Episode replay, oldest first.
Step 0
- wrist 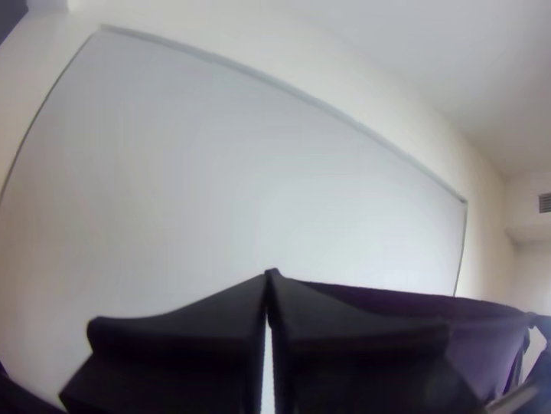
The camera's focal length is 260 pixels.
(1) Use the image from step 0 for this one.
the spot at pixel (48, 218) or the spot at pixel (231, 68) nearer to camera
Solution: The spot at pixel (48, 218)
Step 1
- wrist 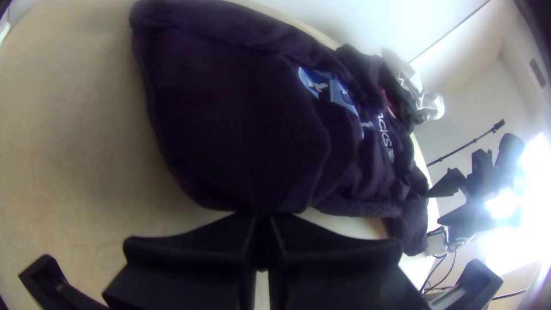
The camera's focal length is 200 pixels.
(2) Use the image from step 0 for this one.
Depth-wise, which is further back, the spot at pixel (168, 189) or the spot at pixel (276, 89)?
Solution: The spot at pixel (276, 89)
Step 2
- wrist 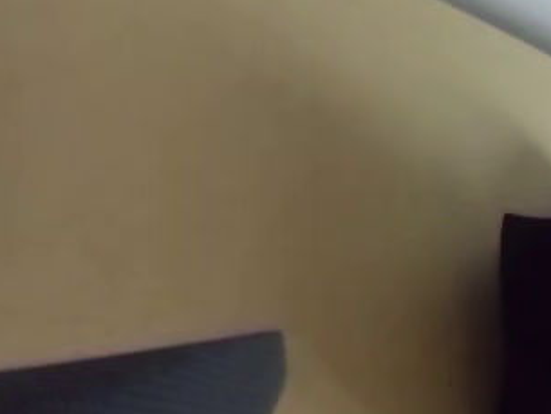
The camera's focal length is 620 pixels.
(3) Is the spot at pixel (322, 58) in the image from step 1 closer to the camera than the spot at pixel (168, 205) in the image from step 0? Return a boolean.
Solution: True
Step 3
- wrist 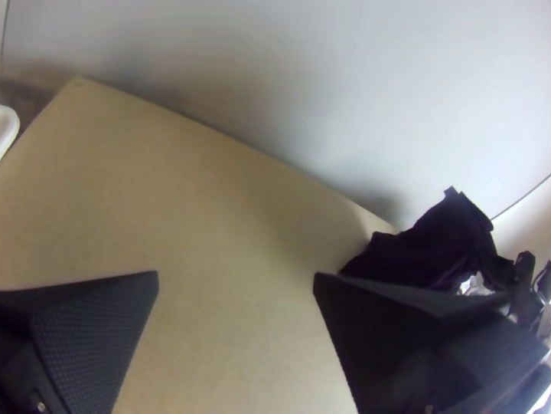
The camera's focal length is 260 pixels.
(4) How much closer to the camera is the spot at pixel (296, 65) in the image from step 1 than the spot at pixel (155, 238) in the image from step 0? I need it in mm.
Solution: 366 mm
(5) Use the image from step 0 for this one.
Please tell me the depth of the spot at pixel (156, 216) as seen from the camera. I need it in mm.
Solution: 676 mm
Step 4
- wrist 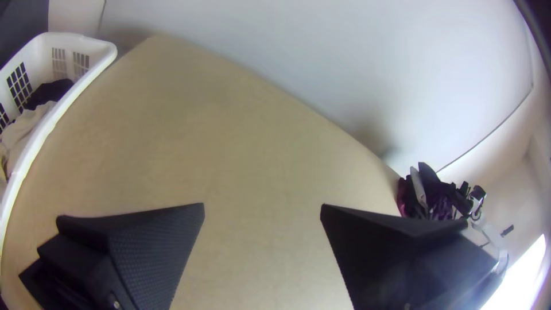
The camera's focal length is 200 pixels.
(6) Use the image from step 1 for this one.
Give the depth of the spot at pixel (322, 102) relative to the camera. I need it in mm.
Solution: 285 mm
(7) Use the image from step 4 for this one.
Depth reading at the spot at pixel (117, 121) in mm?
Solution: 254 mm
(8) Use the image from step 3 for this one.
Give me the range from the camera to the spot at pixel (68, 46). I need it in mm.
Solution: 379 mm
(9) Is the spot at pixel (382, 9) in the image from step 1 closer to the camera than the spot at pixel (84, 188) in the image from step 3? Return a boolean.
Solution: False
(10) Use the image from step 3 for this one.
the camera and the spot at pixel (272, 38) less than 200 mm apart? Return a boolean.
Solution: False
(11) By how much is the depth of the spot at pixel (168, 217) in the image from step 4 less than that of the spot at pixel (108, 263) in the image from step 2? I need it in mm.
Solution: 262 mm
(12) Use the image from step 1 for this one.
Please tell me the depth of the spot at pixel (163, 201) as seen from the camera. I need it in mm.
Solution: 135 mm
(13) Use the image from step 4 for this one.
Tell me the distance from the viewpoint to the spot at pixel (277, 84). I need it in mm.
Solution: 650 mm
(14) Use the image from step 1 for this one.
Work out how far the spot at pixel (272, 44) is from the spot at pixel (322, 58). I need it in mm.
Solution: 105 mm
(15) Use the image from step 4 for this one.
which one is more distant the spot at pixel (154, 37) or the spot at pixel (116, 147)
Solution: The spot at pixel (154, 37)
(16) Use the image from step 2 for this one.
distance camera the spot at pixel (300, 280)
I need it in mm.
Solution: 362 mm
